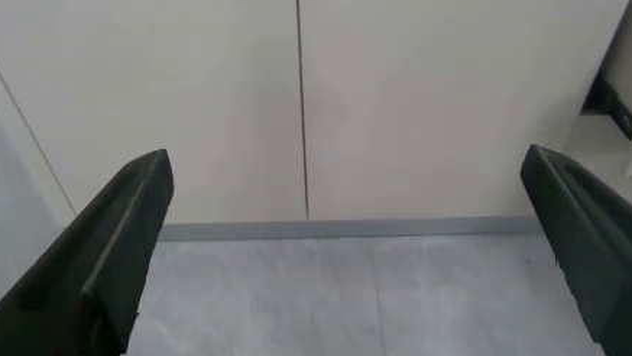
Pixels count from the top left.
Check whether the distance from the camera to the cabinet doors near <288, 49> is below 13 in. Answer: nope
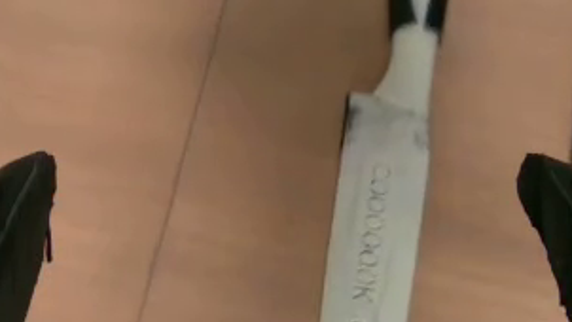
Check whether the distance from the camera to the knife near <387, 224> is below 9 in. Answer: nope
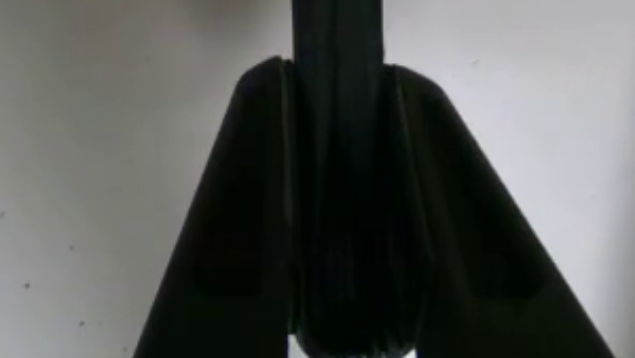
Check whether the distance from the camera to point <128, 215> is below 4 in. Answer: nope
